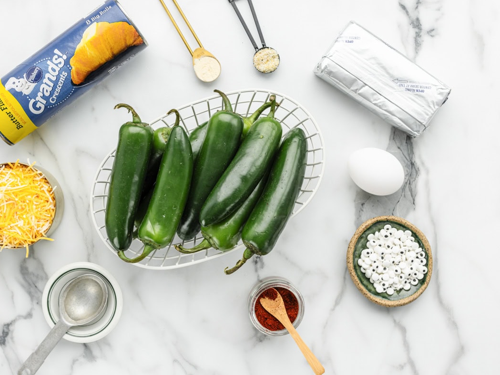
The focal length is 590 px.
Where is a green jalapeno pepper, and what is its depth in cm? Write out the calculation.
Location: (167, 194)
Endpoints: (138, 261), (179, 116)
Span in the image = √((179 − 138)² + (261 − 116)²) = 151 px
Actual span ≈ 15.0 cm
Distance from the camera = focal length × actual span ÷ span in the image = 590 × 15.0 ÷ 151 = 58.6 cm
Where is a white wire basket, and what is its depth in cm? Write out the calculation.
Location: (190, 123)
Endpoints: (102, 240), (308, 113)
Span in the image = √((308 − 102)² + (240 − 113)²) = 242 px
Actual span ≈ 28.3 cm
Distance from the camera = focal length × actual span ÷ span in the image = 590 × 28.3 ÷ 242 = 69.0 cm
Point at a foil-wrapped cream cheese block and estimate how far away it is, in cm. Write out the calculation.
Location: (382, 79)
Endpoints: (331, 46), (434, 113)
Span in the image = √((434 − 331)² + (113 − 46)²) = 123 px
Actual span ≈ 14.1 cm
Distance from the camera = focal length × actual span ÷ span in the image = 590 × 14.1 ÷ 123 = 67.6 cm
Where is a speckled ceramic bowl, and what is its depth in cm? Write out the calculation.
Location: (365, 281)
Endpoints: (372, 218), (400, 305)
Span in the image = √((400 − 372)² + (305 − 218)²) = 91 px
Actual span ≈ 10.6 cm
Distance from the camera = focal length × actual span ÷ span in the image = 590 × 10.6 ÷ 91 = 68.7 cm
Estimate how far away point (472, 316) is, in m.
0.71
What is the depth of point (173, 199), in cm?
58.4
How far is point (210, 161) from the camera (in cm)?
59.5
